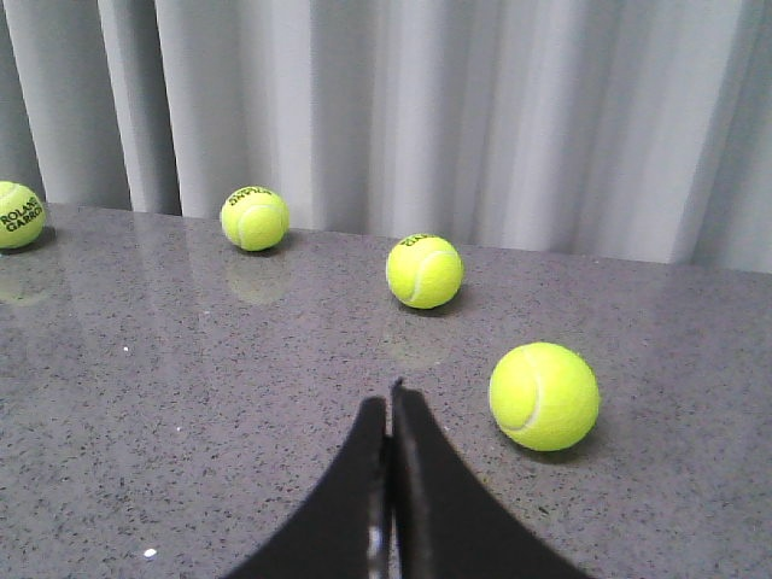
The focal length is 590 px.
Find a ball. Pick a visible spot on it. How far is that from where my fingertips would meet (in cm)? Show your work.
Where the fingertips would meet: pixel (397, 438), depth: about 11.7 cm
Ball: pixel (543, 395), depth: about 35.0 cm
Forward = object depth - fingertip depth = 35.0 - 11.7 = 23.3 cm
Right of the fingertips: about 9.2 cm
Down from the fingertips: about 3.8 cm
Distance = sqrt(forward^2 + right^2 + down^2) = sqrt(23.3^2 + 9.2^2 + 3.8^2) = 25.3 cm
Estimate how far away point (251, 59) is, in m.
0.644
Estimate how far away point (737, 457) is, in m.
0.382
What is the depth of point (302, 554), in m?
0.066
